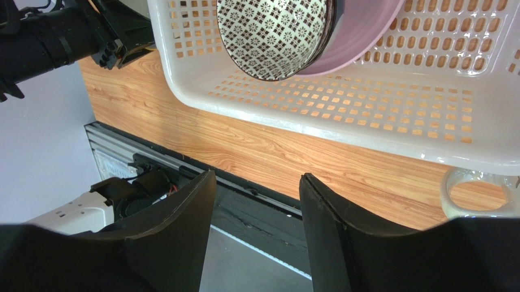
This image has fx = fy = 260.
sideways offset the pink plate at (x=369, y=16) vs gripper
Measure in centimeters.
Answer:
11.1 cm to the right
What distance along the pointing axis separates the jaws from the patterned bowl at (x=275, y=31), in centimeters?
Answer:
12.8 cm
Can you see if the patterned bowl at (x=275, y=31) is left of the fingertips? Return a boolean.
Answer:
false
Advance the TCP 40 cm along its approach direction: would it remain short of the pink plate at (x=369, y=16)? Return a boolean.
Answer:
false
